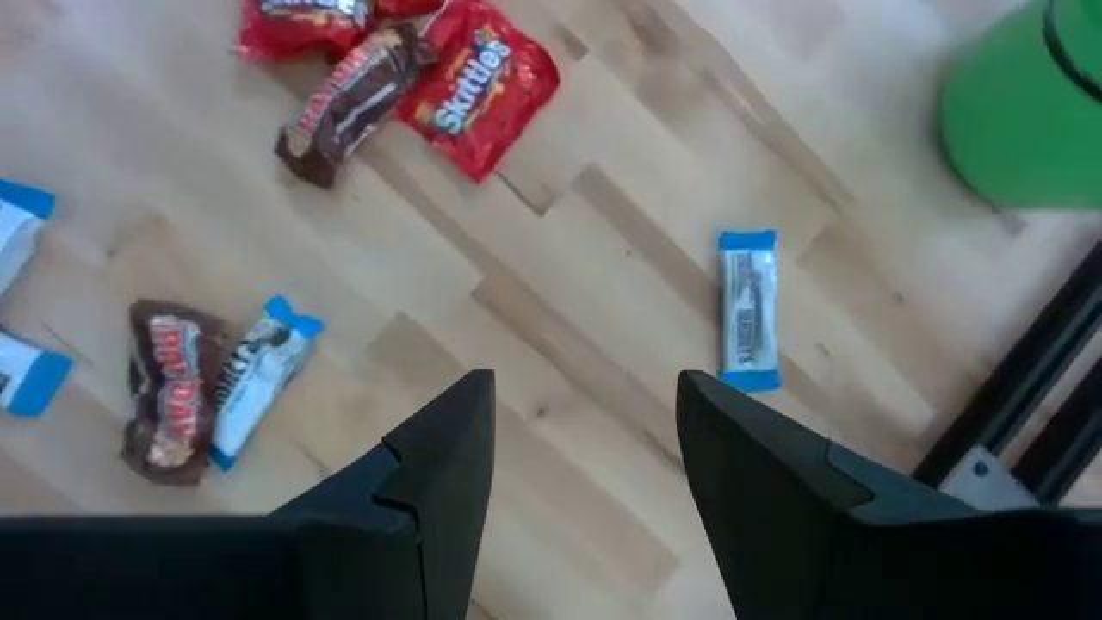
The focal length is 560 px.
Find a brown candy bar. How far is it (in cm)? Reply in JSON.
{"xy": [178, 333], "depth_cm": 25.6}
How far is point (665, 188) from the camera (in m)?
0.320
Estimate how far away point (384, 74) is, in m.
0.277
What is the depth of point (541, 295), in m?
0.311
